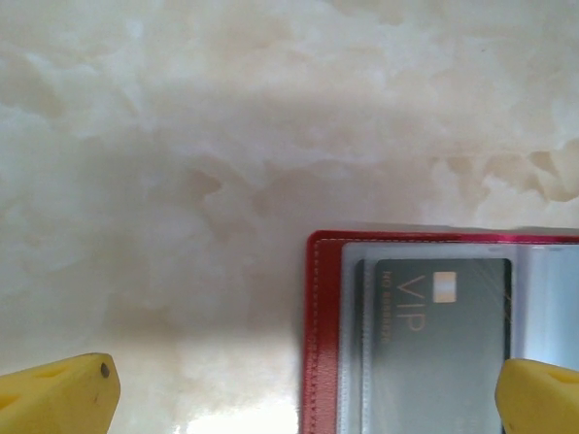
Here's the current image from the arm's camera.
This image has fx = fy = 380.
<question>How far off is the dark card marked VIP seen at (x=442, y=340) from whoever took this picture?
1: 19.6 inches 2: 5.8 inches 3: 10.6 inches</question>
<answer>2: 5.8 inches</answer>
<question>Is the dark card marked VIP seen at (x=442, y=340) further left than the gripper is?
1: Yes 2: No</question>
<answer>2: No</answer>
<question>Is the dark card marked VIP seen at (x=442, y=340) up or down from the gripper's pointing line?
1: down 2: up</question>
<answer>1: down</answer>
